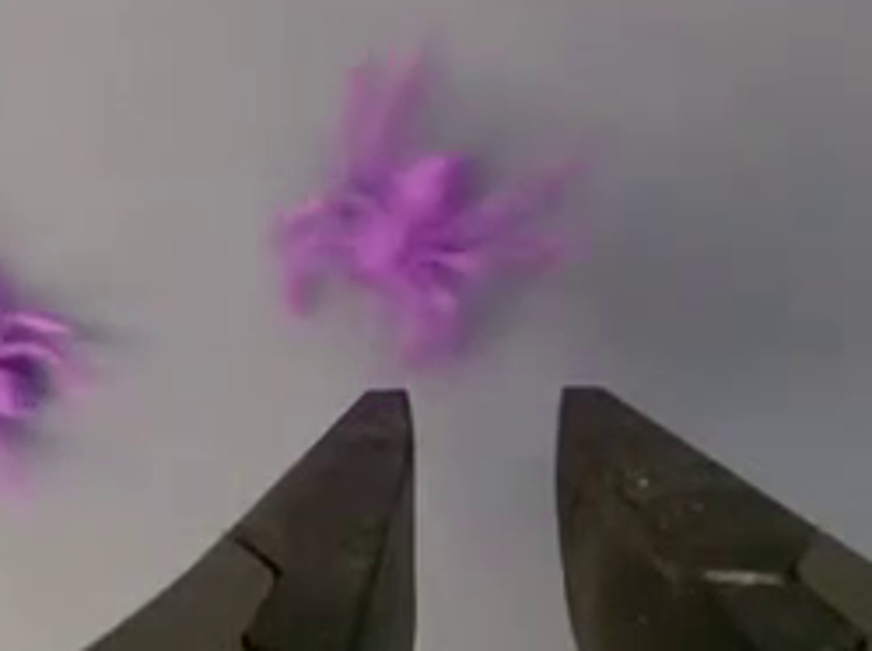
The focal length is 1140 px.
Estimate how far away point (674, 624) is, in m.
0.079
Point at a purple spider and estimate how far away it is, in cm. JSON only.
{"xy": [407, 229], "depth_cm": 12.0}
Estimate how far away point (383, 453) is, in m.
0.086
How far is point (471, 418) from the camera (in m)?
0.122
